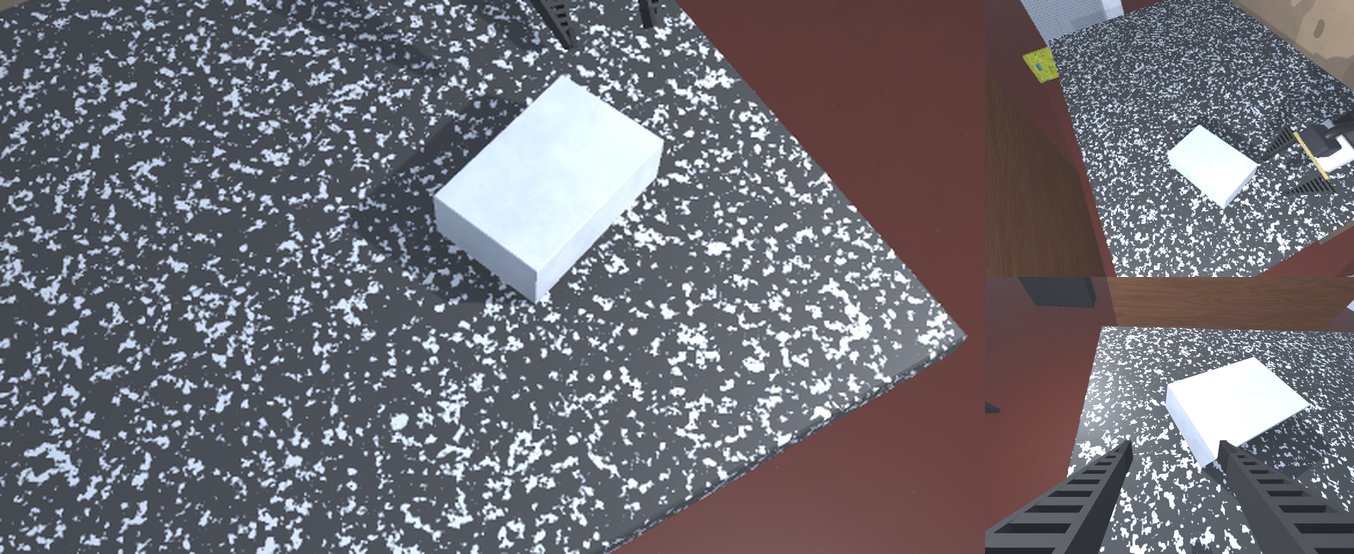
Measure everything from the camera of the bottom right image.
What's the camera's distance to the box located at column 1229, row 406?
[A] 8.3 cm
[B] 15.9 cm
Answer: [B]
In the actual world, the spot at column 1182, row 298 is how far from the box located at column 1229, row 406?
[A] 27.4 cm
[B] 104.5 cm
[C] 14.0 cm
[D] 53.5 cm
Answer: [D]
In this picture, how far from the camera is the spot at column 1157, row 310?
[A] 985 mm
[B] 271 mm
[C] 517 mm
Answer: [C]
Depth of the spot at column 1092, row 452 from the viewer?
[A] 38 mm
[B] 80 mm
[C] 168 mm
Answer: [C]
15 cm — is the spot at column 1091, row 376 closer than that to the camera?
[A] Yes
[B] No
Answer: [B]
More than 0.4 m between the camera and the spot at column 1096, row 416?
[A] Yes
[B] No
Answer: [B]
